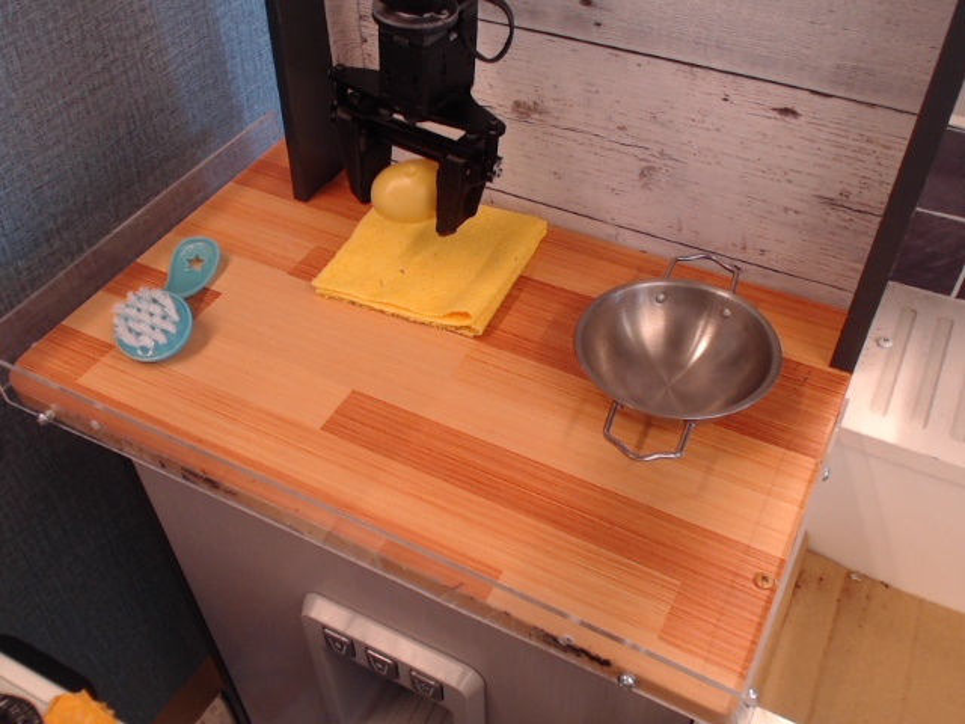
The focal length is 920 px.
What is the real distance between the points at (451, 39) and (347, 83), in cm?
6.2
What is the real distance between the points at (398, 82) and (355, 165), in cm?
6.1
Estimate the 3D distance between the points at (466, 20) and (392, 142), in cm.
7.2
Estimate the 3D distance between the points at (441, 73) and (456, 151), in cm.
3.8
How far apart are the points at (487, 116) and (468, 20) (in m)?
0.047
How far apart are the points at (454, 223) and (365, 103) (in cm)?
7.8
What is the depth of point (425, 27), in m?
0.414
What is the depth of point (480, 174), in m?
0.456
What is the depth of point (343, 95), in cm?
48.0
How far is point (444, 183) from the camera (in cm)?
46.0
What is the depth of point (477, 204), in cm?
48.8
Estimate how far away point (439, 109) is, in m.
0.451
